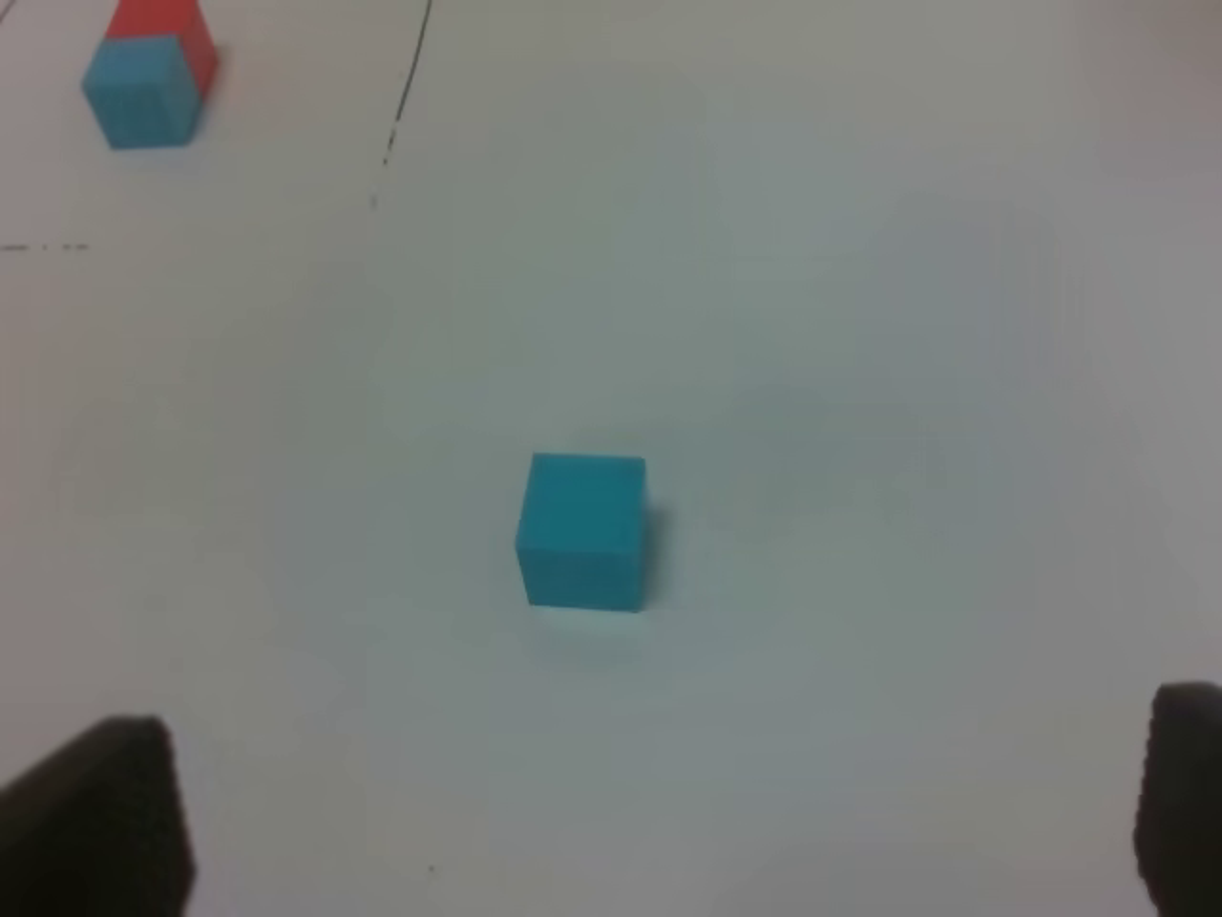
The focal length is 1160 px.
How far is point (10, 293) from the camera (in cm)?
52.2
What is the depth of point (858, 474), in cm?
44.5
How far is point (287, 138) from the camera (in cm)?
58.8
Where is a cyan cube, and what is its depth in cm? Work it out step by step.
Location: (583, 507)
Edge pixels: (578, 606), (584, 456)
Apparent span = sqrt((584 - 578)^2 + (606 - 456)^2) = 150 px
True span: about 5.3 cm
Depth = focal length * true span / apparent span = 1160 * 5.3 / 150 = 41.0 cm
